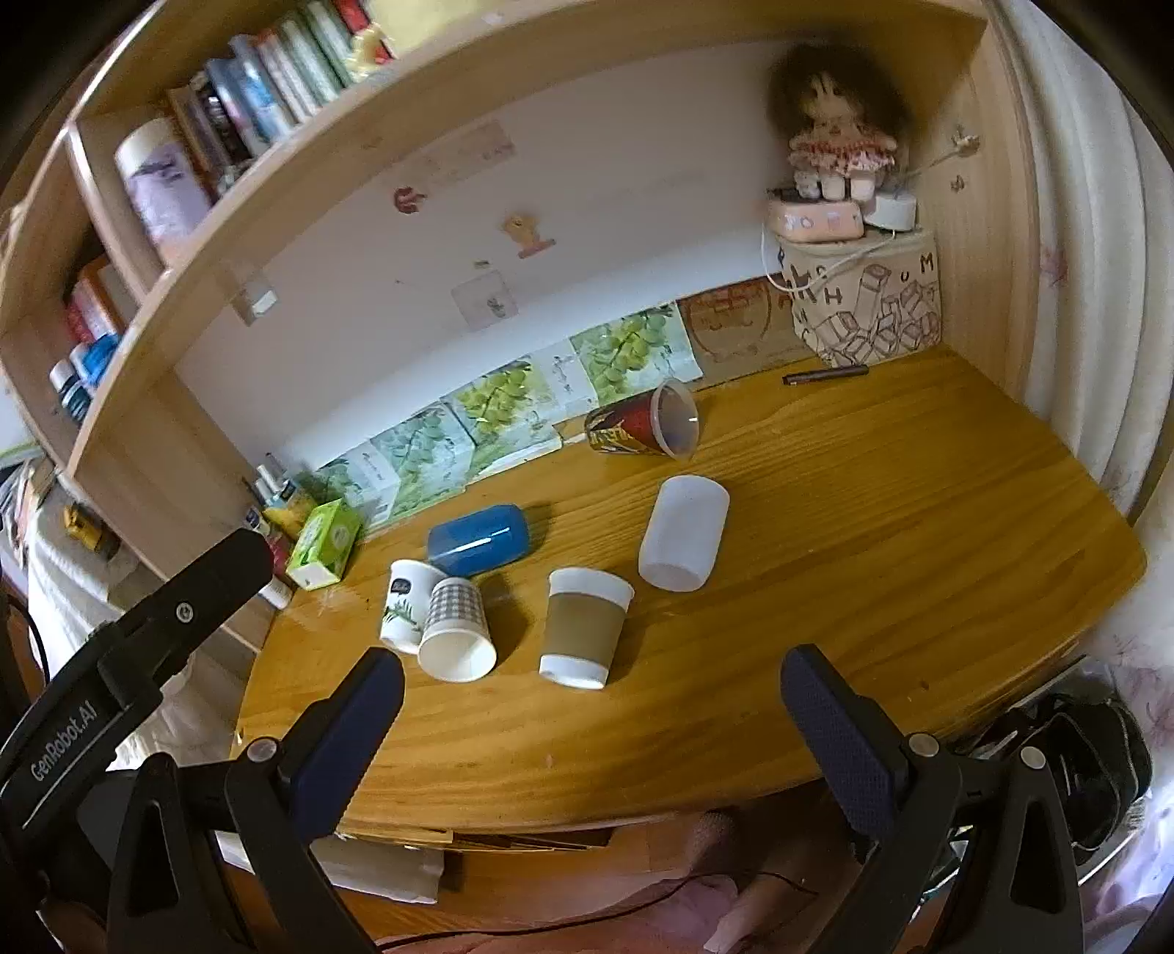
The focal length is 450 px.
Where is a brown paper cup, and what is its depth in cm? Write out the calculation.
Position in the image: (588, 601)
Endpoints: (546, 624), (619, 633)
Span in pixels = √((619 − 546)² + (633 − 624)²) = 74 px
Real span ≈ 5.6 cm
Depth = focal length × real span / span in pixels = 450 × 5.6 / 74 = 34.1 cm
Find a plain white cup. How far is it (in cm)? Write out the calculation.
Position in the image: (682, 538)
Endpoints: (667, 589), (701, 477)
Span in pixels = √((701 − 667)² + (589 − 477)²) = 117 px
Real span ≈ 9.9 cm
Depth = focal length × real span / span in pixels = 450 × 9.9 / 117 = 38.1 cm
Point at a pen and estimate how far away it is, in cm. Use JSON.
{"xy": [853, 369], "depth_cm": 46.3}
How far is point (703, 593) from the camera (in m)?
0.369
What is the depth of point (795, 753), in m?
0.253
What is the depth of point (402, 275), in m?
0.493
